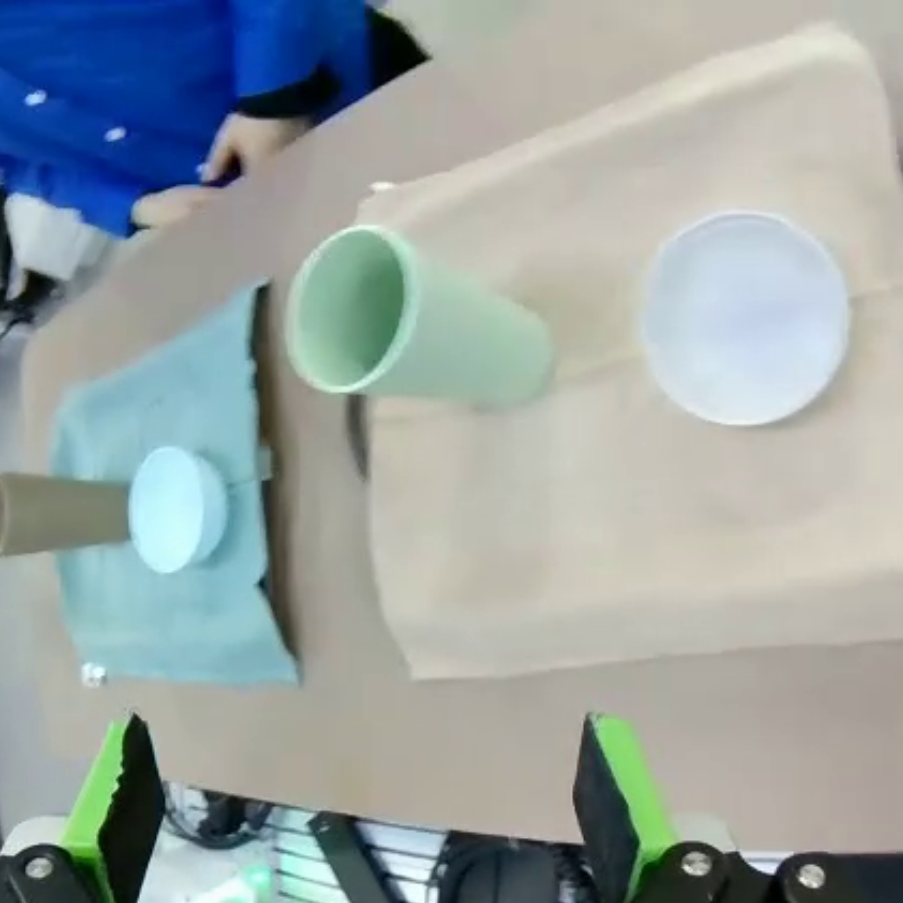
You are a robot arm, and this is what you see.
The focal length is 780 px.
Is the pale green cup more than 4.5 centimeters wide, edge to edge? Yes or no? Answer: yes
